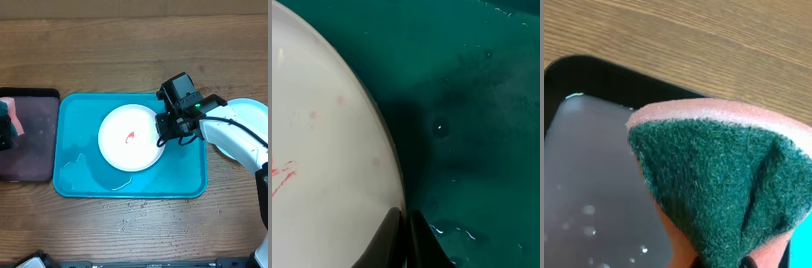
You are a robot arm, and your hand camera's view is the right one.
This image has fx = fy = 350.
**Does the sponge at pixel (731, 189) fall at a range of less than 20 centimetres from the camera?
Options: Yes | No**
Yes

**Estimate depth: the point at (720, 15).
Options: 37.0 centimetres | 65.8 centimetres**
37.0 centimetres

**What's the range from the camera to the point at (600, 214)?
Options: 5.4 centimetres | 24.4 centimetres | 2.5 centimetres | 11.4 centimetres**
24.4 centimetres

